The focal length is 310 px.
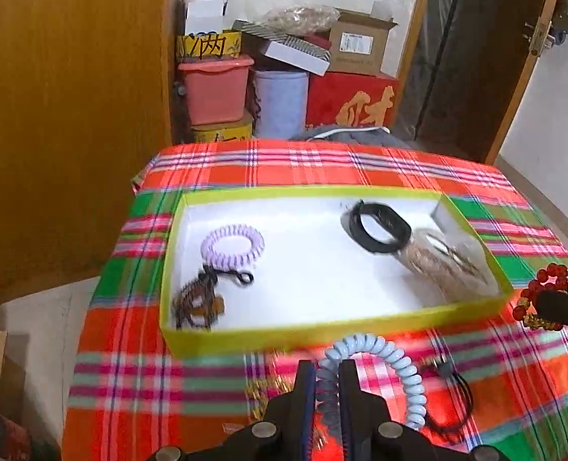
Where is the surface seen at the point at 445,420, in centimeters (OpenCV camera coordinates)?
(10.7, 12.6, 16.0)

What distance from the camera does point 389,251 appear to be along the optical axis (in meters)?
0.28

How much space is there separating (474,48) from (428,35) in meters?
0.37

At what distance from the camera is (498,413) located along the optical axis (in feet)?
0.52

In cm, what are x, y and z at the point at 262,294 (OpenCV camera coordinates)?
(-1.7, 4.9, 23.6)

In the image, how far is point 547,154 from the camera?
4.414ft

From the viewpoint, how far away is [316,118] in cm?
115.3

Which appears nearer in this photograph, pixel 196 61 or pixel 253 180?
pixel 253 180

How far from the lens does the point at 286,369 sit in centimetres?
19.2

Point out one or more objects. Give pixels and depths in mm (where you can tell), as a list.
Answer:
- black hair tie (454,389)
- yellow-rimmed tray (333,331): 193 mm
- black band (376,229)
- pale blue spiral hair tie (383,364)
- lilac spiral tie (232,243)
- wooden wardrobe (53,100)

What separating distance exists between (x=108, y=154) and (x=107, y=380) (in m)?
0.63

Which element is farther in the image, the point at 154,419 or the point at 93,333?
the point at 93,333

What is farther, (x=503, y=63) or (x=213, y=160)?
(x=503, y=63)

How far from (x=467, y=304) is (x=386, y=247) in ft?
0.31

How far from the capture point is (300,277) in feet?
0.83

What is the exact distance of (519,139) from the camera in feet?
5.01

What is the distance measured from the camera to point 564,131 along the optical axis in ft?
3.92

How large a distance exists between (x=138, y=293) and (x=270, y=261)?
4.52 inches
